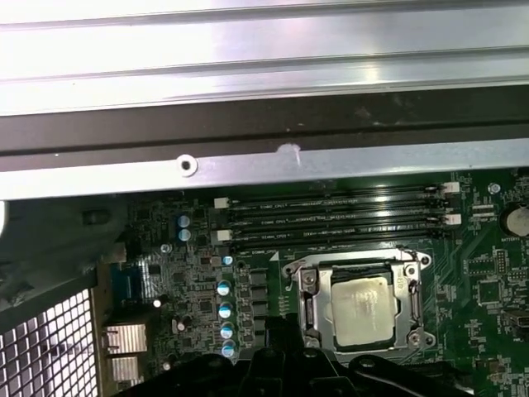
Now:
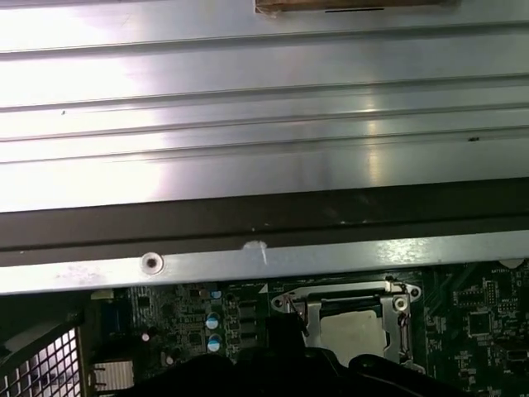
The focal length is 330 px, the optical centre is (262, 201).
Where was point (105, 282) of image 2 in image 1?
[140, 186]
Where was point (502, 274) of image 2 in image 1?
[512, 242]
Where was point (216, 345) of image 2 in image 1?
[228, 312]
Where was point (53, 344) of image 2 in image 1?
[68, 301]
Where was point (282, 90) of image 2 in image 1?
[292, 61]
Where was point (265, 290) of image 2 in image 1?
[276, 258]
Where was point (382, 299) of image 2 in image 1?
[393, 266]
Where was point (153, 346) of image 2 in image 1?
[164, 313]
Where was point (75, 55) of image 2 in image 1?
[85, 26]
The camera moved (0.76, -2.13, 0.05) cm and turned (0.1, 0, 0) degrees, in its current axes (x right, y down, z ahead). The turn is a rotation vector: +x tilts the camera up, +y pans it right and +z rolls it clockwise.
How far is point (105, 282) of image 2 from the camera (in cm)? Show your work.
Match in image 1: (140, 186)
Lens distortion: small
With the camera's turn undone = (140, 186) rotated by (-0.1, 0, 0) degrees = (140, 187)
Parallax in y = 187 - 282 = -95 px
Pixels from centre = 187 - 201 = -14 px
Depth = (focal length * move down - pixels from centre * move ahead) / parallax = (330 * (-2.13) - (-14) * 0.05) / (-95) = (-702.9 - (-0.7)) / (-95) = -702.2 / (-95) = 7.4 cm
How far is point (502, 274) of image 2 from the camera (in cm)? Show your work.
Match in image 1: (512, 242)
Lens distortion: small
With the camera's turn undone = (512, 242) rotated by (-0.1, 0, 0) degrees = (512, 243)
Parallax in y = 243 - 274 = -31 px
Pixels from centre = 243 - 201 = 42 px
Depth = (focal length * move down - pixels from centre * move ahead) / parallax = (330 * (-2.13) - 42 * 0.05) / (-31) = (-702.9 - 2.1) / (-31) = -705 / (-31) = 22.7 cm
